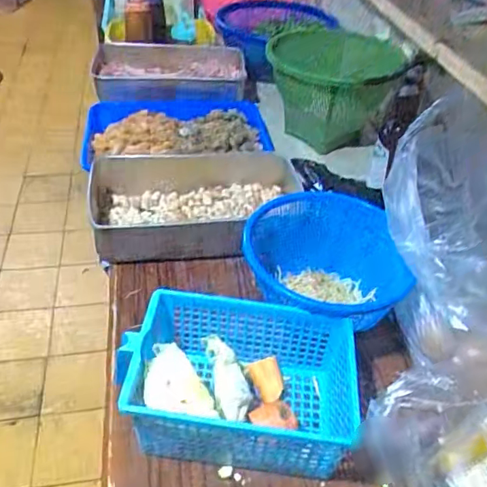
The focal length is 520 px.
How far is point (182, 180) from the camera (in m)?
0.818
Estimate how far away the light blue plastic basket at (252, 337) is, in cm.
60.3
